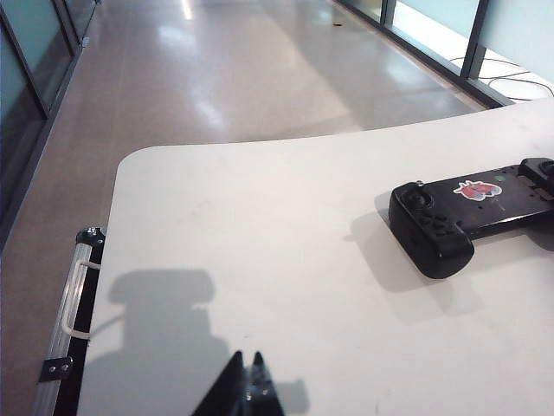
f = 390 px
(1) Is the remote control @ (x=472, y=217) beyond where the jaws end up after a 21in advance along their pointing direction? Format: JSON
Solution: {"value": false}
(2) how much do we shift the wrist sideways to center the fingers on the remote control @ (x=472, y=217)
(Unit: inches) Format: JSON Use signs: + is right.
Solution: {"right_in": 7.7}
